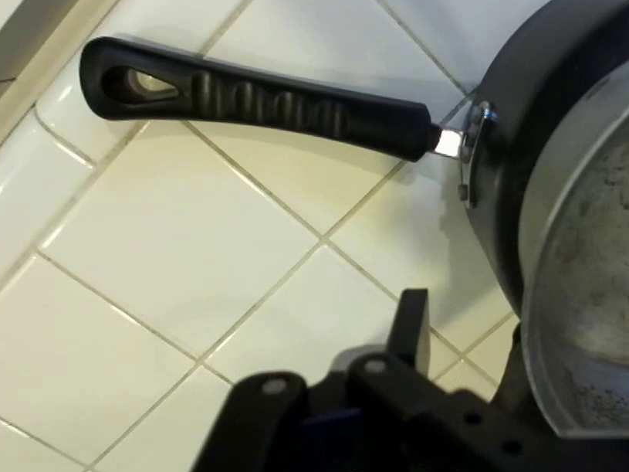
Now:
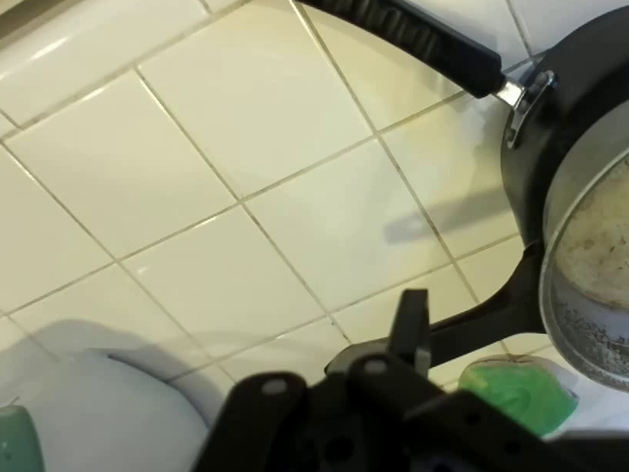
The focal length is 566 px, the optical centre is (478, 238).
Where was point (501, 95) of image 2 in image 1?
[440, 149]
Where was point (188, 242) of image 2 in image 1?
[159, 423]
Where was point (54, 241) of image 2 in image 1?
[17, 464]
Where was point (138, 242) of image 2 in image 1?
[106, 439]
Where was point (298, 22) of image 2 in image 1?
[194, 142]
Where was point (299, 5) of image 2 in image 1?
[187, 125]
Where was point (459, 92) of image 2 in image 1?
[398, 162]
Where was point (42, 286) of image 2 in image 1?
out of view
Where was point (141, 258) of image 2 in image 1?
[115, 455]
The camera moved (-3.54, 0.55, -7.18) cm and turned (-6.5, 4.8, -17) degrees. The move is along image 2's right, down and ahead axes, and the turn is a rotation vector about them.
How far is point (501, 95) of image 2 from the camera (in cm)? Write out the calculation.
Same point in image 1: (440, 149)
Lens distortion: small
With the camera's turn undone = (440, 149) rotated by (6.5, -4.8, 17) degrees = (429, 67)
Disparity in x = 429 - 501 = -72 px
Pixels from centre = 429 - 478 = -49 px
Depth = (focal length * move right - pixels from centre * move ahead) / disparity = (566 * (-3.54) - (-49) * (-7.18)) / (-72) = (-2003.64 - 351.82) / (-72) = -2355.46 / (-72) = 32.7 cm
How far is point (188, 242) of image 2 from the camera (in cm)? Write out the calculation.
Same point in image 1: (159, 423)
Lens distortion: small
With the camera's turn undone = (159, 423) rotated by (6.5, -4.8, 17) degrees = (69, 253)
Disparity in x = 69 - 188 = -119 px
Pixels from centre = 69 - 478 = -409 px
Depth = (focal length * move right - pixels from centre * move ahead) / disparity = (566 * (-3.54) - (-409) * (-7.18)) / (-119) = (-2003.64 - 2936.62) / (-119) = -4940.26 / (-119) = 41.5 cm
